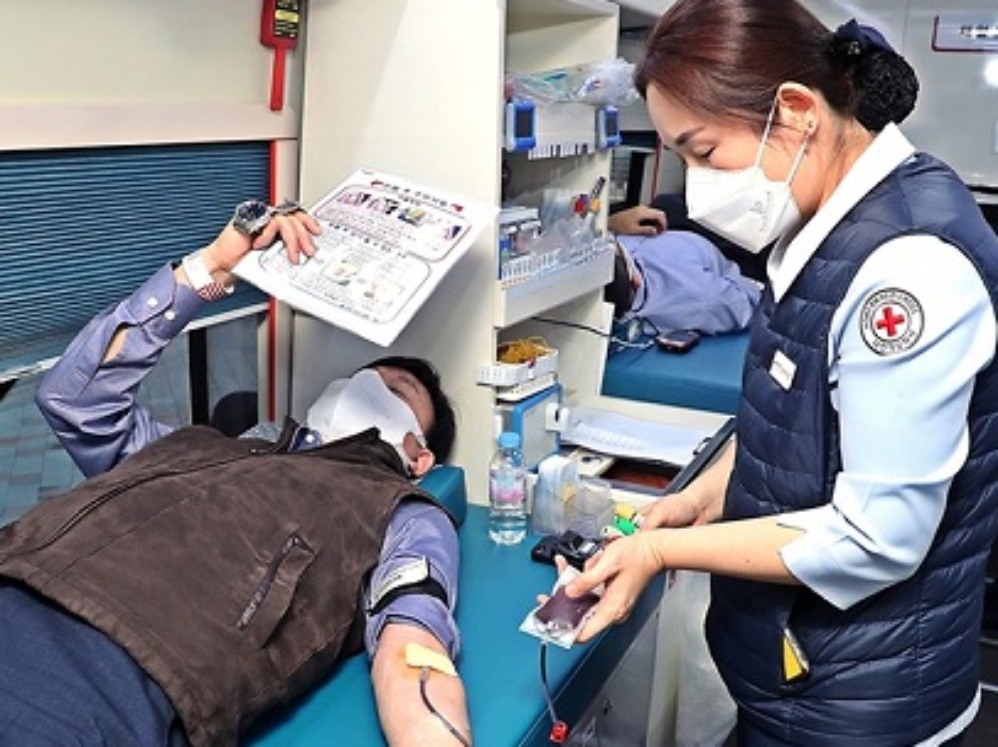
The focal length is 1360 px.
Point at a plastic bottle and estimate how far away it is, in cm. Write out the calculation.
Pixel: (507, 492)
Edge pixels: (507, 433), (507, 544)
Apparent size = 544 - 433 = 111 px
Actual size ~ 17.3 cm
Distance = focal length * actual size / apparent size = 1360 * 17.3 / 111 = 212.0 cm
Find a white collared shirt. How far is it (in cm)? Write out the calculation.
Pixel: (888, 396)
Edge pixels: (873, 593), (908, 141)
Apparent size = sqrt((908 - 873)**2 + (593 - 141)**2) = 453 px
Actual size ~ 44.8 cm
Distance = focal length * actual size / apparent size = 1360 * 44.8 / 453 = 134.5 cm
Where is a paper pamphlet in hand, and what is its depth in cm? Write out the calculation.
Pixel: (372, 254)
Edge pixels: (269, 293), (492, 207)
Apparent size = sqrt((492 - 269)**2 + (293 - 207)**2) = 239 px
Actual size ~ 34.7 cm
Distance = focal length * actual size / apparent size = 1360 * 34.7 / 239 = 197.5 cm
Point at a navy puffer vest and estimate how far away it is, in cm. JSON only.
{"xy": [800, 465], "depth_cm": 146.1}
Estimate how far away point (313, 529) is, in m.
1.74
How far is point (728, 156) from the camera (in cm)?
145.1
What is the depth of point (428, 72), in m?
2.09
